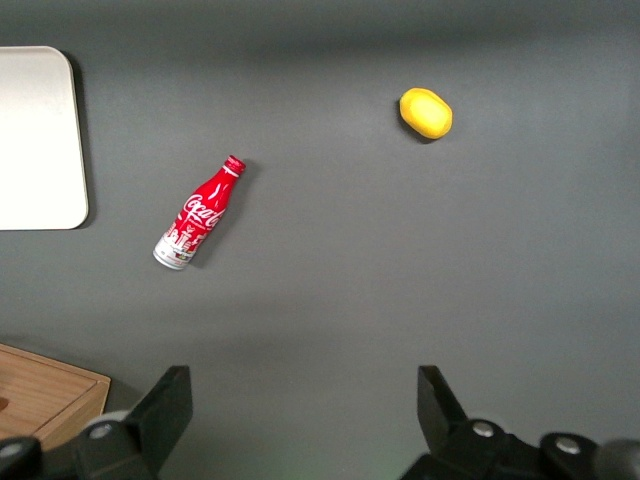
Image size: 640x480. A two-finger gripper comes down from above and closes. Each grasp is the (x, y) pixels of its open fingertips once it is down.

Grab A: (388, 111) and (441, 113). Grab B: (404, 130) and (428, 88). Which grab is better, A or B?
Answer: B

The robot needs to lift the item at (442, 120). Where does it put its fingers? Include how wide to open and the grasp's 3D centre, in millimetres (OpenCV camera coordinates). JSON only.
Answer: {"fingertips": [[408, 135], [440, 94]], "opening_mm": 72, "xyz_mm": [145, -183, 559]}

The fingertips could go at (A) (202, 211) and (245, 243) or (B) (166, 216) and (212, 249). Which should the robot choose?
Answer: B

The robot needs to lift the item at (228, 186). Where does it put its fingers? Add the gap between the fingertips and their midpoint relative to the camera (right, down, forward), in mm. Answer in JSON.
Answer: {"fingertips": [[184, 198], [223, 227]], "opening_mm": 71, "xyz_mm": [-179, -42, 572]}

